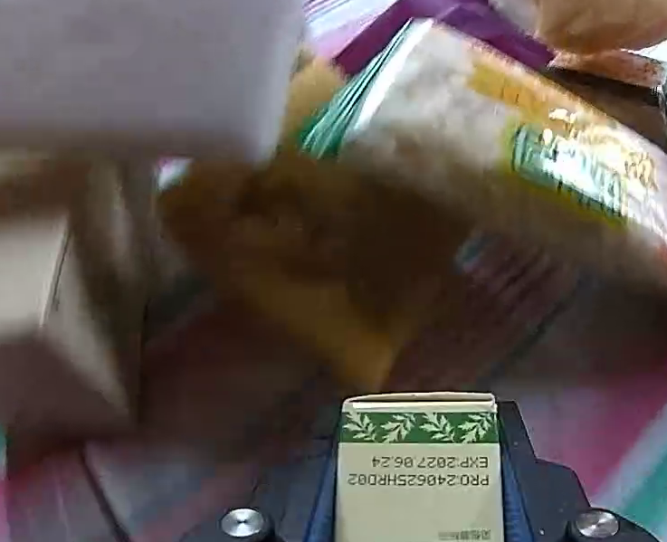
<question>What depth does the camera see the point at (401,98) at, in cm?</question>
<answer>12 cm</answer>
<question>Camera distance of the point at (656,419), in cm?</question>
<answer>12 cm</answer>
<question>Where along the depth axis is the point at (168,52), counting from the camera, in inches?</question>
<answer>5 in</answer>
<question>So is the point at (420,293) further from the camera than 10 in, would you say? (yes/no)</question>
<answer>No</answer>
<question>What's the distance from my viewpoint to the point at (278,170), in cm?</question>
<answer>13 cm</answer>
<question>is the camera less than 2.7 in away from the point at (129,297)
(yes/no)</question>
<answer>No</answer>
